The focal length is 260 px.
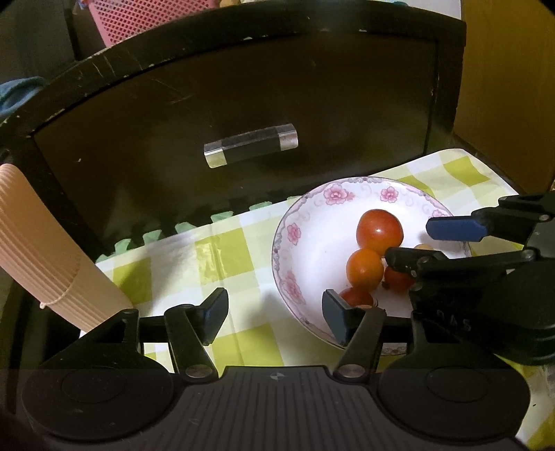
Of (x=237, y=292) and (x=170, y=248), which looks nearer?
(x=237, y=292)

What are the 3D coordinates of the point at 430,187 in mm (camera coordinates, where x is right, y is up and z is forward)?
(188, 57, 273)

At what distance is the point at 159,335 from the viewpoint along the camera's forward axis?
9.2 cm

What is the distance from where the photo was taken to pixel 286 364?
188 millimetres

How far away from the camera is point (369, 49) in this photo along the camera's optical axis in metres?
0.19

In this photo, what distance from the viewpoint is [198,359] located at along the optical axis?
67mm

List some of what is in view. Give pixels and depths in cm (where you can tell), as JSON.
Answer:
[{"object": "metal handle", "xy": [251, 144], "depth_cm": 23.2}, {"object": "orange fruit", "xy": [365, 269], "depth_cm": 19.7}, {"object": "large red tomato", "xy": [380, 230], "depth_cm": 20.7}, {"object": "ribbed peach cylinder", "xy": [45, 256]}, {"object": "wooden panel", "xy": [502, 86]}]

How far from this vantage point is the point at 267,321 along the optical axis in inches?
8.44

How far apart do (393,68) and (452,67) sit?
0.09 metres

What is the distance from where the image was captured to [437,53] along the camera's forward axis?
19.5 centimetres

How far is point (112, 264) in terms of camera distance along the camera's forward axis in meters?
0.27

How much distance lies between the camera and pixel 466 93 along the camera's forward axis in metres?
0.59

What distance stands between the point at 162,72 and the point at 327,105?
0.16 meters

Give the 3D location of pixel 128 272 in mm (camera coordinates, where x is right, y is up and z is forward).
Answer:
(-171, -43, 263)

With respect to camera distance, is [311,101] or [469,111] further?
[469,111]

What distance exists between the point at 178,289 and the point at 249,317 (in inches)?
3.17

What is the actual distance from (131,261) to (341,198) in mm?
248

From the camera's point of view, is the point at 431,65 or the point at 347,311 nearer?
the point at 347,311
